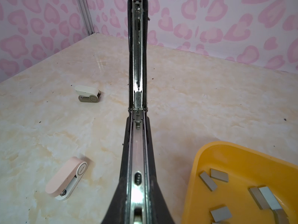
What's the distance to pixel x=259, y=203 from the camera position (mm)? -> about 205 mm
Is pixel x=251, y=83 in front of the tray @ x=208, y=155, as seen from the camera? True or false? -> false
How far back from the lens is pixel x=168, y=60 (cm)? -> about 48.0 cm
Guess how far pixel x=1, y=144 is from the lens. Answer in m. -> about 0.259 m
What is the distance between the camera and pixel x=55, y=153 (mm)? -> about 251 mm
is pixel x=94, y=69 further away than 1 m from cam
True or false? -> false
